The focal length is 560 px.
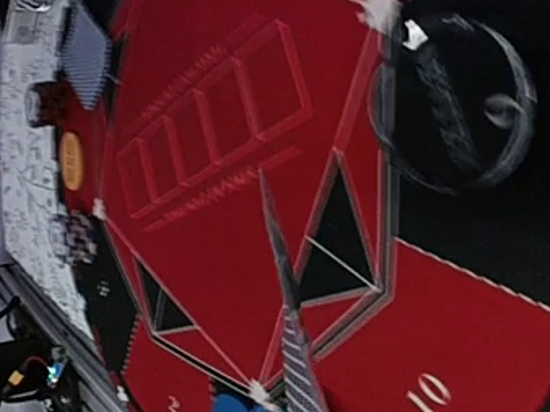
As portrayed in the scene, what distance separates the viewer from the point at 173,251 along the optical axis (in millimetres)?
335

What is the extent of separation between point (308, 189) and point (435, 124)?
72mm

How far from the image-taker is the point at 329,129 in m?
0.229

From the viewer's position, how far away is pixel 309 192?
24.1 cm

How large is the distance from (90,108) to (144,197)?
0.102 metres

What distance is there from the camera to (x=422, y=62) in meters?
0.188

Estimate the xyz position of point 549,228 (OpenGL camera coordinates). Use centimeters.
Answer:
(8.7, -0.8, -16.2)

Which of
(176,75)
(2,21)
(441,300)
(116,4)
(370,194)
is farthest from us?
(2,21)

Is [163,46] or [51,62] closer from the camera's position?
[163,46]

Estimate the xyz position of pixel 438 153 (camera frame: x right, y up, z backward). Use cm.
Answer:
(5.7, 1.8, -18.8)

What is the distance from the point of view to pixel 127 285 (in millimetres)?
393

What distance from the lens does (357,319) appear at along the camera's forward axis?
22.9 centimetres

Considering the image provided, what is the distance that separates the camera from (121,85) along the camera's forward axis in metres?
0.370

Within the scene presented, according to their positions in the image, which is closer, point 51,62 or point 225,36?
point 225,36

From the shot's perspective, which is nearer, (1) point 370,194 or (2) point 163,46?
(1) point 370,194

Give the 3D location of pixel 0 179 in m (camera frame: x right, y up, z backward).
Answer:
(-0.395, 0.031, -0.733)

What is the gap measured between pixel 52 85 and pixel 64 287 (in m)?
0.194

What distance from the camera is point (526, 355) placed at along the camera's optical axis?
6.76 inches

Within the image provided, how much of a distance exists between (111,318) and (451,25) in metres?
0.347

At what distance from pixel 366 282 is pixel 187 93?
152 mm

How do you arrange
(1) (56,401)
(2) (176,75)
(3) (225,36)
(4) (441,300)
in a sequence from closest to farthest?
(4) (441,300) → (3) (225,36) → (2) (176,75) → (1) (56,401)

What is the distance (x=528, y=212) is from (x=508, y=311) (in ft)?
0.116

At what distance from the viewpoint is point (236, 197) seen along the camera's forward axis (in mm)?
282
